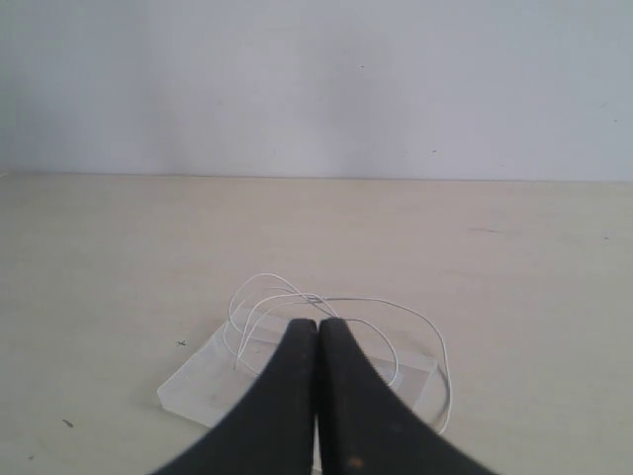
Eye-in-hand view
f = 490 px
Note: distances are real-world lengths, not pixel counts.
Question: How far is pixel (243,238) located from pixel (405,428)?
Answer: 55.5 centimetres

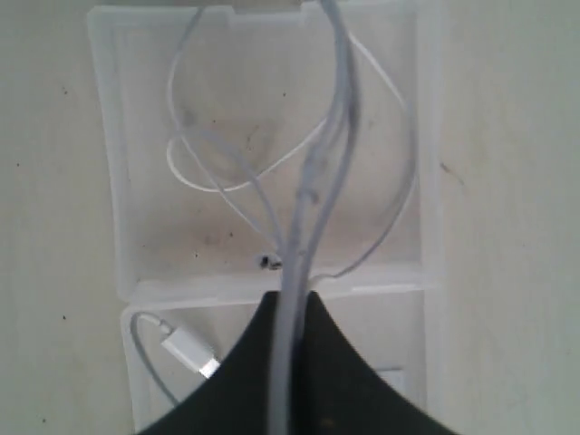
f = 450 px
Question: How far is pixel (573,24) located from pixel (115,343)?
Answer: 20.6 centimetres

